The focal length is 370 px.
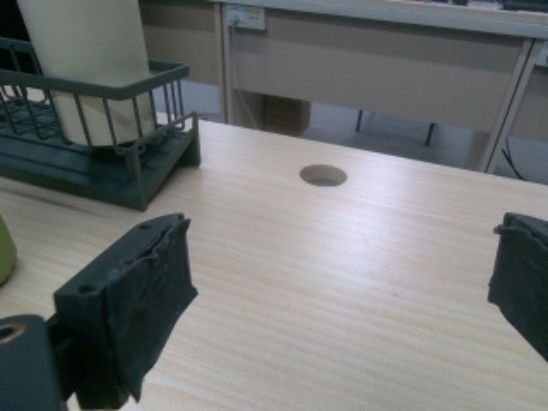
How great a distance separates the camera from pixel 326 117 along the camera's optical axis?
8.009ft

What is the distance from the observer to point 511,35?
1.216 m

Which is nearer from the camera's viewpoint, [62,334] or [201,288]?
[62,334]

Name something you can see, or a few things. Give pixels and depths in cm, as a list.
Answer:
- basket (72, 163): 36.0 cm

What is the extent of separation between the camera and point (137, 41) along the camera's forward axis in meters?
0.306

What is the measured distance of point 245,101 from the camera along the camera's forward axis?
1.881 metres

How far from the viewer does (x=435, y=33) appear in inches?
51.42

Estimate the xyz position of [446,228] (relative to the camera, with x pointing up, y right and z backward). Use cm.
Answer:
(-2.0, 15.2, -31.7)

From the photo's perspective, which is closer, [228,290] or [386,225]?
[228,290]

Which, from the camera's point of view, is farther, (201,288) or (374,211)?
(374,211)

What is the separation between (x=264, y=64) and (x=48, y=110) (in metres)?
1.346

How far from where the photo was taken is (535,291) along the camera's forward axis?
0.249 feet

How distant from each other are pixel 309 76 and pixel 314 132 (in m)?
0.643

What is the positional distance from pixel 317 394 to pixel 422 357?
0.218ft

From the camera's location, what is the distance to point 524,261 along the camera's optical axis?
0.259 feet

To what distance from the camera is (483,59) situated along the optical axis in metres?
1.291

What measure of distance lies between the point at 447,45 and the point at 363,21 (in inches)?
12.77

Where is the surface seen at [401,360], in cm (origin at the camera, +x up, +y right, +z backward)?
(-8.9, 7.3, -20.7)
